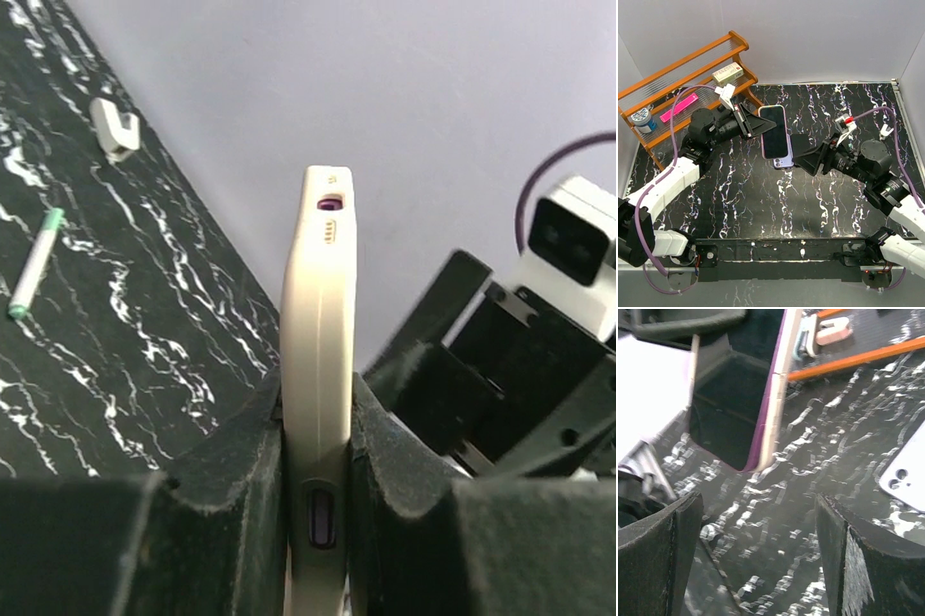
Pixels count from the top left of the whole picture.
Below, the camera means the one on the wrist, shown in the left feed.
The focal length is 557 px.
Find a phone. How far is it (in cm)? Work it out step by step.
Location: (318, 296)
Edges: (282, 389), (352, 392)
Span in pixels = sqrt((352 - 282)^2 + (392 - 389)^2) = 70 px
Actual span: about 1.2 cm
Distance = focal length * actual span / span in pixels = 557 * 1.2 / 70 = 9.5 cm
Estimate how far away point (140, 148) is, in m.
0.66
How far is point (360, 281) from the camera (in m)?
0.78
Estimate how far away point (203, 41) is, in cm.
68.0
